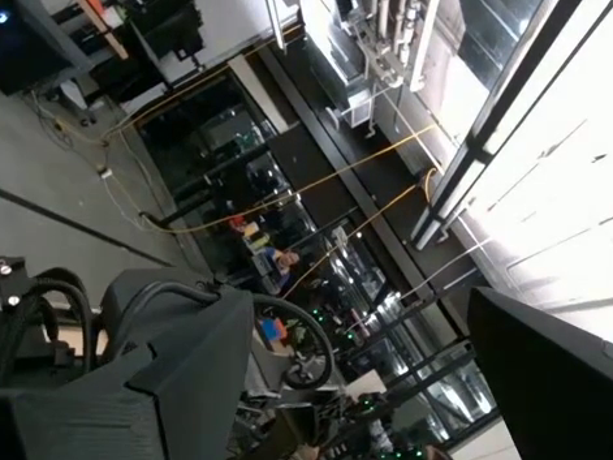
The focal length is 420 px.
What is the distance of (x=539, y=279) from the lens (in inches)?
145.43

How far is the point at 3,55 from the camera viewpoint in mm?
2766

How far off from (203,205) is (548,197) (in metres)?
3.282

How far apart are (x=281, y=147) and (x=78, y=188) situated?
2197mm

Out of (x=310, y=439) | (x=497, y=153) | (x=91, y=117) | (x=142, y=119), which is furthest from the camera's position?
(x=142, y=119)

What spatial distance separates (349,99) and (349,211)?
1.217 metres

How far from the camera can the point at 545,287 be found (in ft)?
12.055

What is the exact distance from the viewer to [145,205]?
427.3 cm

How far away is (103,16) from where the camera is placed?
3119 millimetres

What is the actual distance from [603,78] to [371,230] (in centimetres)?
283.5

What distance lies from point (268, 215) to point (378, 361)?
1.898m

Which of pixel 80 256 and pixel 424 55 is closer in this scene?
pixel 80 256

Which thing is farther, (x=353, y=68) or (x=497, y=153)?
(x=353, y=68)

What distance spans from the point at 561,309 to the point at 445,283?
115.4 centimetres

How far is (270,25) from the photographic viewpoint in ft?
15.827

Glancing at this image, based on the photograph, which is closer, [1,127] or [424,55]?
[1,127]

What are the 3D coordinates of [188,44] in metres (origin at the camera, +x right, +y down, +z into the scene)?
(-1.091, -1.707, 3.938)

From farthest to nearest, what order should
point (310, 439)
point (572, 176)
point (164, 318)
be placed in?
point (572, 176) → point (310, 439) → point (164, 318)

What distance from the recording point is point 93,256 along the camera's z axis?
280.9 cm

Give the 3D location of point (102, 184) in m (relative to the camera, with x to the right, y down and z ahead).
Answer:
(-1.736, -0.386, 3.644)

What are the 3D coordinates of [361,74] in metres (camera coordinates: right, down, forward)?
(0.578, -1.626, 4.421)

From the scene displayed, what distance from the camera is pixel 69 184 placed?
307.8cm

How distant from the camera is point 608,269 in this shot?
9.120ft
